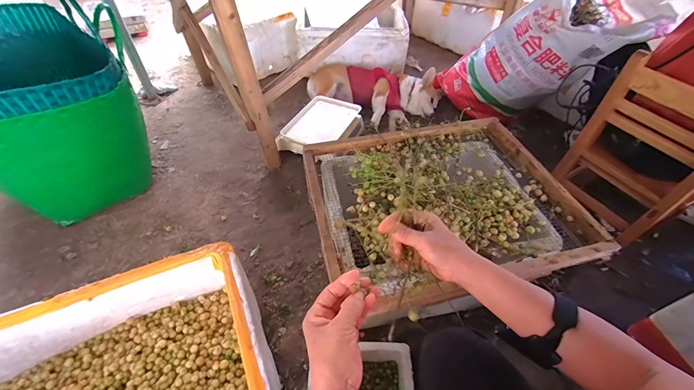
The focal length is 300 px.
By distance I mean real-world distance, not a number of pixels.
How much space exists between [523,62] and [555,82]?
0.141 m

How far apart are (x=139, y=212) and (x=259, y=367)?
83.1 centimetres

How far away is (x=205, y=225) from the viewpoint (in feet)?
3.352

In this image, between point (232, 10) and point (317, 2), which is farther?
point (317, 2)

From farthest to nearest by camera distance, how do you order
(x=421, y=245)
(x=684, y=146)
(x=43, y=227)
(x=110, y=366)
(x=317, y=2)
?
(x=317, y=2) > (x=43, y=227) > (x=684, y=146) > (x=110, y=366) > (x=421, y=245)

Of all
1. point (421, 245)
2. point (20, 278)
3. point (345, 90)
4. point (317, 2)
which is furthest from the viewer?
point (317, 2)

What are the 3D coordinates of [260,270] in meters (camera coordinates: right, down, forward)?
(-0.266, 0.231, 0.930)

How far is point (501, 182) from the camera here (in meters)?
0.753

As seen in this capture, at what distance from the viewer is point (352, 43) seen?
4.955ft

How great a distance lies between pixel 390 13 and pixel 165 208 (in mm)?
1550

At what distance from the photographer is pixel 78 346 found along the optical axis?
64.0cm

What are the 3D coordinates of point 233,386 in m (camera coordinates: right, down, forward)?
(-0.213, 0.359, 0.567)

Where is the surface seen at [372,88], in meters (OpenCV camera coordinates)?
(0.118, -0.501, 1.420)

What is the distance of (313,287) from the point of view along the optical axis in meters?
0.892

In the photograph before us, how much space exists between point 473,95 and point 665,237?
2.700 feet

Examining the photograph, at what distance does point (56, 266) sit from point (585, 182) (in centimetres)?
181.6

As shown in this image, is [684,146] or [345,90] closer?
[684,146]

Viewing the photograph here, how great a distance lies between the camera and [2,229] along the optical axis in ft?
3.138

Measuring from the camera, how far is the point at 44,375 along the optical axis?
2.013ft

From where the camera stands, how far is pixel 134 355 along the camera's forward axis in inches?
23.94

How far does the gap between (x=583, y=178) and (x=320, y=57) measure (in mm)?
1086

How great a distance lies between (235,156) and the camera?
1.234 meters

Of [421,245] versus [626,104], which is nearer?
[421,245]
